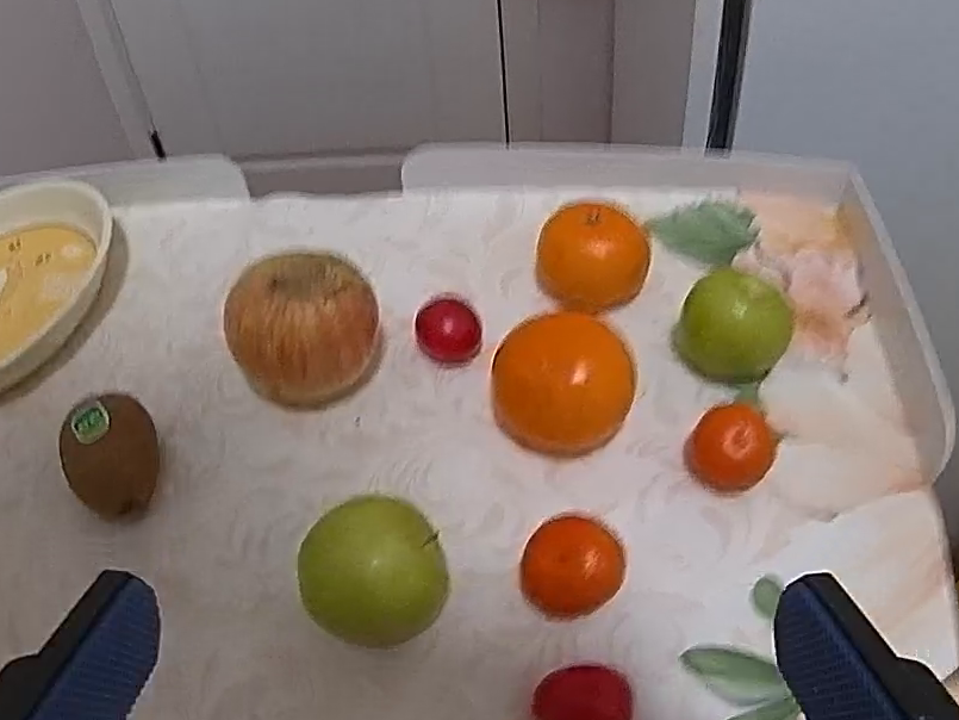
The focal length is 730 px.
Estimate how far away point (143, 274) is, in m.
0.423
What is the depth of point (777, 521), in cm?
28.5
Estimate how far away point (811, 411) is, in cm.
31.5
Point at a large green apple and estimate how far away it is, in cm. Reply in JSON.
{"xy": [371, 563], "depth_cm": 24.1}
